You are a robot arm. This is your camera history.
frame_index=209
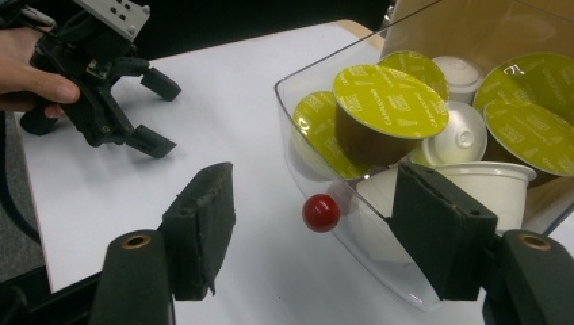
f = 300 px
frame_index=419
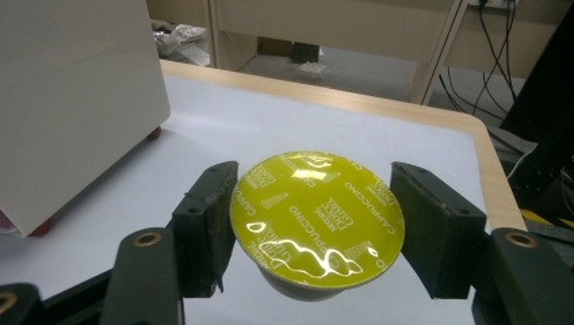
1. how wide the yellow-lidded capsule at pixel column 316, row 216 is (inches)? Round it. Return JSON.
{"value_in": 2}
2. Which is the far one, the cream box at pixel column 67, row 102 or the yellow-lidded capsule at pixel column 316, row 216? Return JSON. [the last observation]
{"value": "cream box"}
